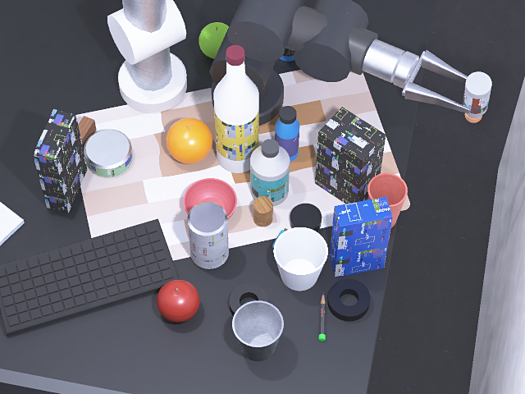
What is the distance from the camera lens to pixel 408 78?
7.298ft

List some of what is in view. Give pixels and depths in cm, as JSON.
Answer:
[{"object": "cylinder", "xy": [306, 217], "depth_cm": 228.4}, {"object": "bottle", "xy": [236, 114], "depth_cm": 220.1}]

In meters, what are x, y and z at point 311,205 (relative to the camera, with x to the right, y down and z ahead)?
(0.085, 0.015, 2.297)

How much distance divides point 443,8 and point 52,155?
1679 mm

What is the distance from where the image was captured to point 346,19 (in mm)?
2244

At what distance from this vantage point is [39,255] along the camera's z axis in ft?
7.386

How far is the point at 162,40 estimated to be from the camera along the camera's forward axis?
2.281 meters

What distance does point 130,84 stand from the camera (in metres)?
2.414

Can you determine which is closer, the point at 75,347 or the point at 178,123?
the point at 75,347

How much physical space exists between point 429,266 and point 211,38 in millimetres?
974

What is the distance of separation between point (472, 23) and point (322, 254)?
4.970 feet

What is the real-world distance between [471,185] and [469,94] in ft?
3.686

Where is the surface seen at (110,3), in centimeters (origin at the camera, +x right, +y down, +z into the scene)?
(-29.5, -37.5, 256.0)

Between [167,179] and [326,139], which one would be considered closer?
[326,139]

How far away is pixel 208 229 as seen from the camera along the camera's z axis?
84.83 inches

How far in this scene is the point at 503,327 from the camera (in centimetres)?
244.3

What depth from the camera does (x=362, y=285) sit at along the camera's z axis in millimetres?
2219
